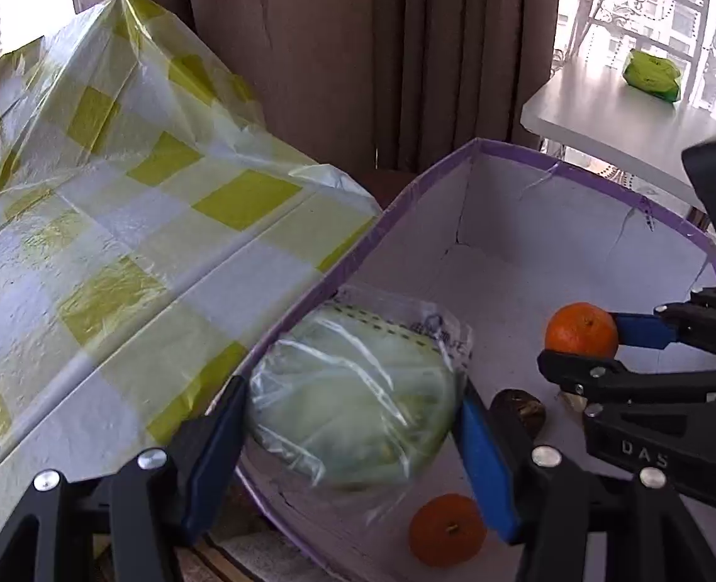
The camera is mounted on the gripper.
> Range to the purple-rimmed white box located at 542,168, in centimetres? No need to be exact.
29
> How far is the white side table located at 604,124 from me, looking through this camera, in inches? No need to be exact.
14
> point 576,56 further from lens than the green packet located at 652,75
yes
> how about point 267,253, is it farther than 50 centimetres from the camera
no
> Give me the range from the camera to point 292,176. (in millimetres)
264
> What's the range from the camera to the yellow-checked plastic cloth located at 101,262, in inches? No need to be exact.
8
